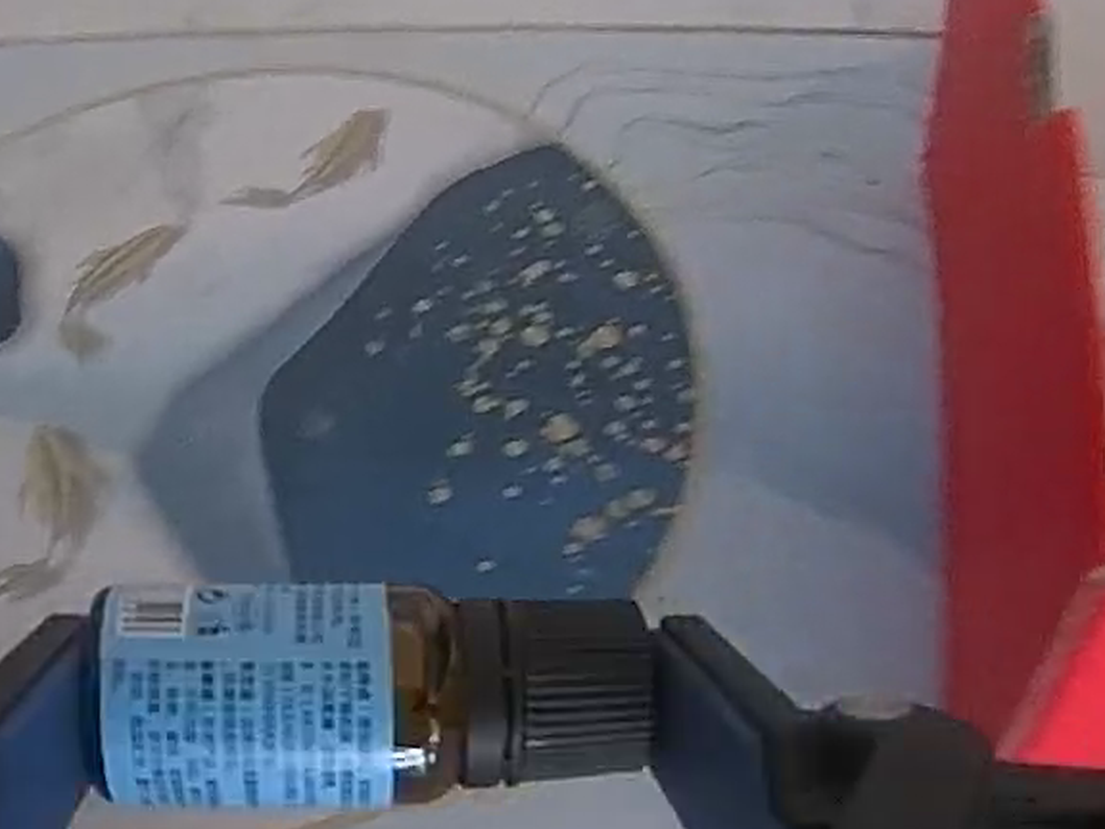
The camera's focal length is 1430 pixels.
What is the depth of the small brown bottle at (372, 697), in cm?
13.5
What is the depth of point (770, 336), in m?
0.333
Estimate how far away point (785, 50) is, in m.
0.408
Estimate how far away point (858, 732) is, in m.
0.093
